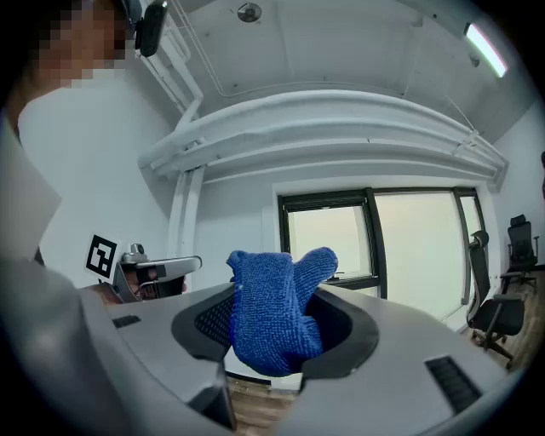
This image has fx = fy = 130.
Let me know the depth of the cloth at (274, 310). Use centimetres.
About 6.6 centimetres.

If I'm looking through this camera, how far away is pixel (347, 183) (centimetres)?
About 105.8 centimetres.

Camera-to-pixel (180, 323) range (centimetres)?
About 4.2 centimetres.

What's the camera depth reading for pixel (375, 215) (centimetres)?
About 104.7 centimetres.

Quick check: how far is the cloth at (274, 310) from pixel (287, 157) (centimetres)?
About 116.6 centimetres.

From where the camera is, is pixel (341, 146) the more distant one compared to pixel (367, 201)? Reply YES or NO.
NO.

